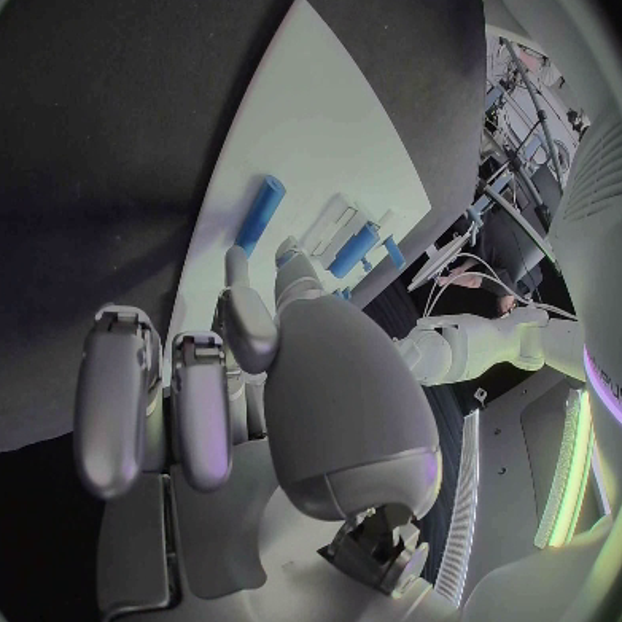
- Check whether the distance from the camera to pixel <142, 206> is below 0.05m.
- no
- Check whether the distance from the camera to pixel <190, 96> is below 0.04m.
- no
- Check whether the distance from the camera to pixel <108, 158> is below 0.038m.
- no
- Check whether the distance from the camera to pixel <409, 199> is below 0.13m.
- no
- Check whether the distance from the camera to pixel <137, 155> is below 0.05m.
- no
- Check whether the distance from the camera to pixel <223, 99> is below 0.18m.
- yes
